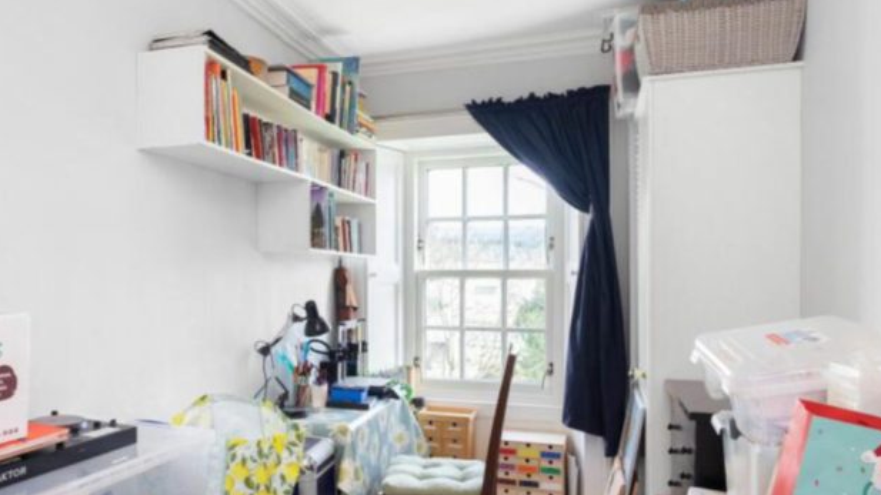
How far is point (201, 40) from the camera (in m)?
2.19
